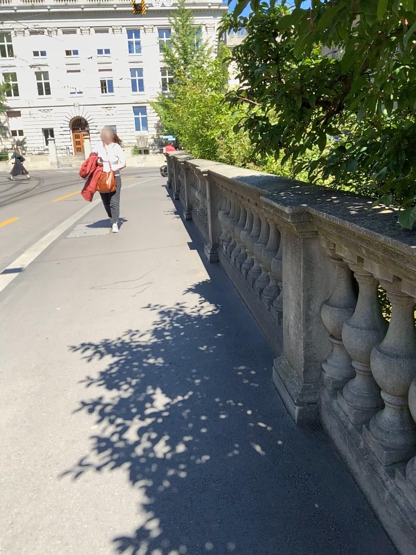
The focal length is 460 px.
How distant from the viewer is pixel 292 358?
228 cm

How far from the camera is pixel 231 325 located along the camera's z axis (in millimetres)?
3479

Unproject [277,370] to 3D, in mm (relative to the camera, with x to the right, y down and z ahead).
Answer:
(364, 504, 2449)

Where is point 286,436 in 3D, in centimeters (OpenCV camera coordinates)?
(36, 74, 215)

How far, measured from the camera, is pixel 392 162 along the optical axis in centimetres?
188

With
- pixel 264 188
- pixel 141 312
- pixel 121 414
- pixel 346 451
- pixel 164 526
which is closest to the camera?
pixel 164 526

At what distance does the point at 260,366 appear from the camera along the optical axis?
2.83 metres

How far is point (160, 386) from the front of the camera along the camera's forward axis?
105 inches

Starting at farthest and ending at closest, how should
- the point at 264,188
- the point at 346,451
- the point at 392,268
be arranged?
the point at 264,188 → the point at 346,451 → the point at 392,268

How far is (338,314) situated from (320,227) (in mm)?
446

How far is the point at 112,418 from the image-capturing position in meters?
2.39

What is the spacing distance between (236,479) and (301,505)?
29 centimetres

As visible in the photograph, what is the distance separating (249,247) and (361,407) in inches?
79.6

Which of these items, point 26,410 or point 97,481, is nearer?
point 97,481

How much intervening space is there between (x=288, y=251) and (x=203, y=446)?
0.99 metres

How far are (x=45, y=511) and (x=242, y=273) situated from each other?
2.51m

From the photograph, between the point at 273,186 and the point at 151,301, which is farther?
the point at 151,301

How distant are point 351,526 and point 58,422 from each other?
149 cm

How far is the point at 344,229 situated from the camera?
1.60 metres

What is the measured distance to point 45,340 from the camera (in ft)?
11.2

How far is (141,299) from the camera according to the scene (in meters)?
4.20

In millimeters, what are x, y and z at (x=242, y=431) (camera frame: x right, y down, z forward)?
(162, 743, 2203)

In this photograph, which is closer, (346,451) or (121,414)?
(346,451)
